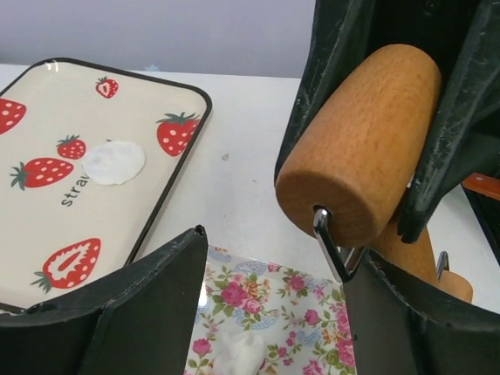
Judging sizes from this photo as if everything were the same distance away, would you underestimate or overestimate the size of the dough near 113,161 relative to the brown wooden roller near 349,166?
Answer:
underestimate
Is the x-value of the dough near 113,161 larger than that of the brown wooden roller near 349,166 in the image?
Answer:
no
Which direction, as seen by the camera, would carry the dough near 113,161 toward the brown wooden roller near 349,166 rather than away from it: left or right?
Answer:
right
